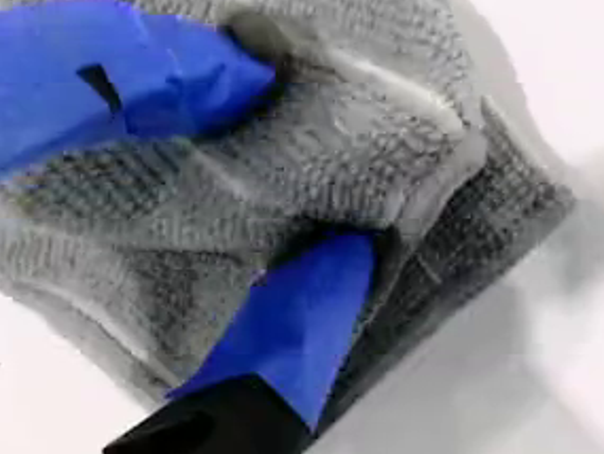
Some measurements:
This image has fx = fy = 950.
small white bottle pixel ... not in view
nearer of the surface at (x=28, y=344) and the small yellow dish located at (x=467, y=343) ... not in view
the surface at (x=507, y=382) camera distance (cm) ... 18.1
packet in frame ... no
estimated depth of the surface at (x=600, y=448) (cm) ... 18.1
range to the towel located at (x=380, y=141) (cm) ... 14.5
